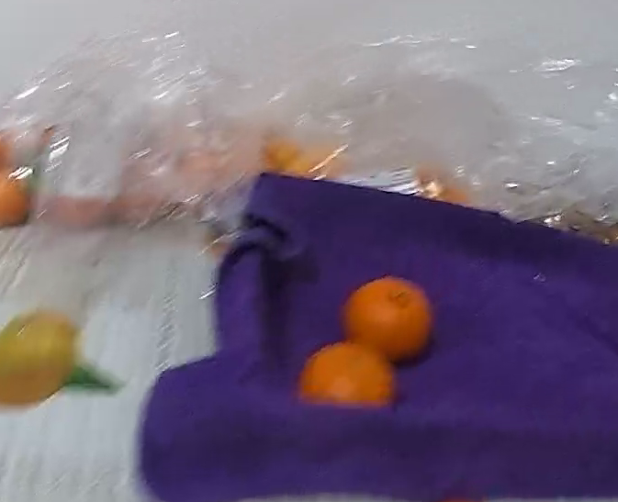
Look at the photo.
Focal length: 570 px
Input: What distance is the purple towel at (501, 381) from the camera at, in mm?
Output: 277 mm
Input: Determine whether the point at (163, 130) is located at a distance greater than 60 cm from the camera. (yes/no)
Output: no
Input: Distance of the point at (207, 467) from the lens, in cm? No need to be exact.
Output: 19 cm
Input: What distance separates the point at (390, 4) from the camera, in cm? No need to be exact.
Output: 43 cm
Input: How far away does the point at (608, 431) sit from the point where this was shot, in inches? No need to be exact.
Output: 8 in
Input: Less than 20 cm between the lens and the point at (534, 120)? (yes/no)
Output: no
